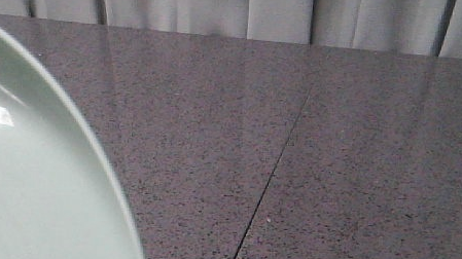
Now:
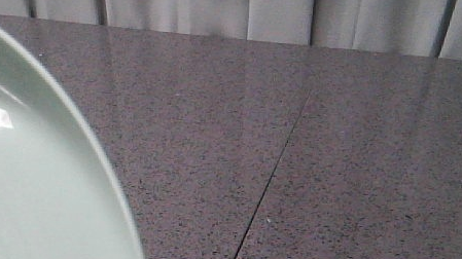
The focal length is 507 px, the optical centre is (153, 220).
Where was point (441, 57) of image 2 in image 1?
[441, 56]
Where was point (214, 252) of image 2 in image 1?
[214, 252]
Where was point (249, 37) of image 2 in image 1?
[249, 36]
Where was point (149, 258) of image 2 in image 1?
[149, 258]
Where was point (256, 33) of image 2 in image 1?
[256, 32]
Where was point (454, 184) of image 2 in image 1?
[454, 183]
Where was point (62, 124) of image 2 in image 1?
[59, 124]
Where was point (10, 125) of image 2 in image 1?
[10, 124]
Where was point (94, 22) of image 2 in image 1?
[93, 21]
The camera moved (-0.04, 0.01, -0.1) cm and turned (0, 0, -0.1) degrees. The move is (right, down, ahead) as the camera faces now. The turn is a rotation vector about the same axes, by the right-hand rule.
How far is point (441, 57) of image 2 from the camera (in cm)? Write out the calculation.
Match in image 1: (441, 56)
Lens distortion: small
Corrected for the turn = (441, 56) rotated by (0, 0, 0.1) degrees = (441, 57)
Disparity in x = 441 - 441 = 0 px, too small to triangulate
Depth by eye ≈ 68.6 cm
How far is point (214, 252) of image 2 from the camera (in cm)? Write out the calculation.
Match in image 1: (214, 252)
Lens distortion: small
Corrected for the turn = (214, 252) rotated by (0, 0, 0.1) degrees = (214, 252)
Disparity in x = 214 - 214 = 0 px, too small to triangulate
Depth by eye ≈ 41.6 cm
